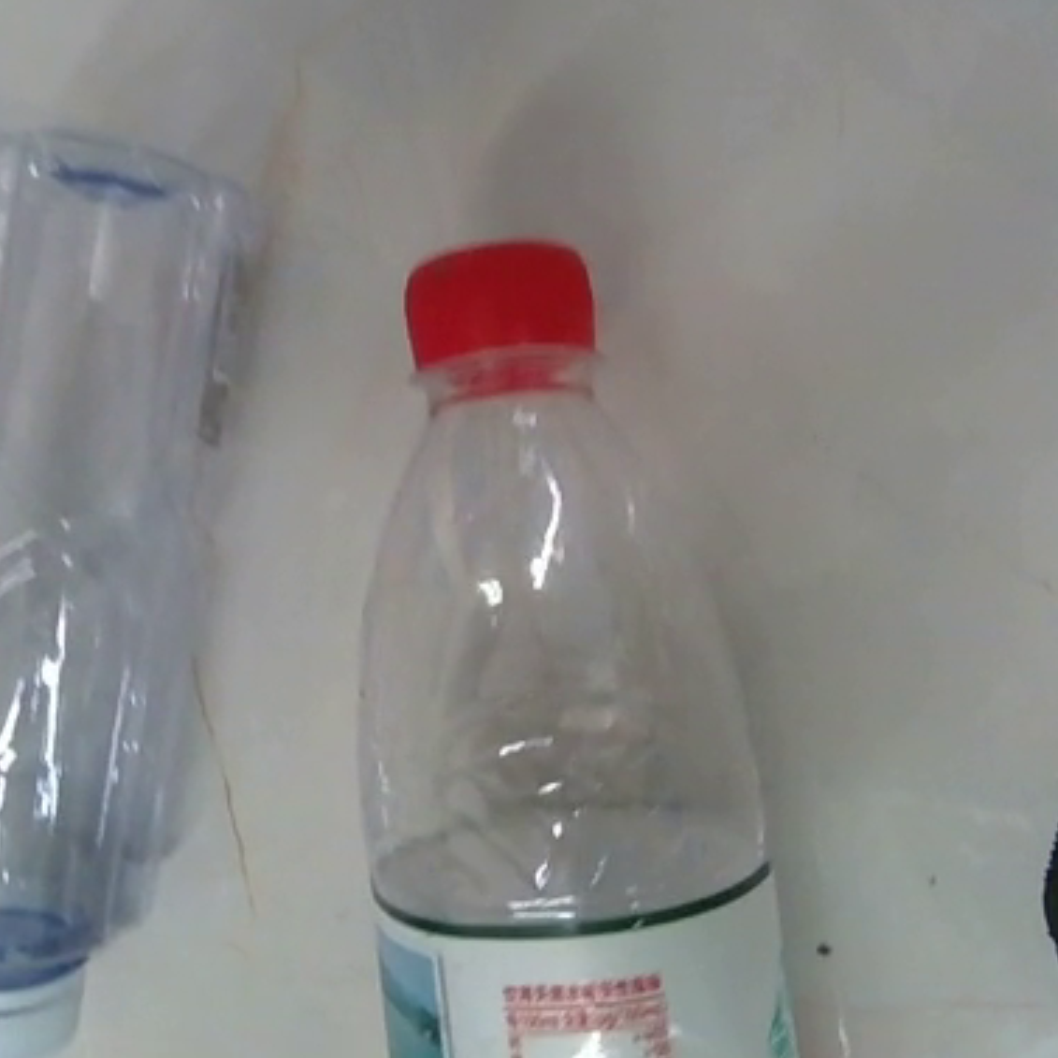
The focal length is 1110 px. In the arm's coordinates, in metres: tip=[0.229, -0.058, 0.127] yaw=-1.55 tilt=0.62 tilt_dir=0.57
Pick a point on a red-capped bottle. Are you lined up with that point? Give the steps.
Red-capped bottle: at (559, 731)
Going straight down, the gripper lands at: (706, 681)
Gap right in the image ≈ -0.018 m
Gap up in the image ≈ -0.006 m
Image right, in the arm's axes = (cos(yaw), sin(yaw)) = (cos(-1.55), sin(-1.55)) = (0.021, -1.000)
Image up, in the arm's axes = (-sin(yaw), cos(yaw)) = (1.000, 0.021)
Move = gap right × image right + gap up × image up = -0.018 × (0.021, -1.000) + (-0.006) × (1.000, 0.021) = (-0.006, 0.018) m
Goal = tip + move = (0.229, -0.058) + (-0.006, 0.018) = (0.223, -0.040) m
Distance to move = √((-0.006)² + 0.018²) = 0.019 m
Lined up (within 0.02 m)? 0.019 < 0.02, so yes
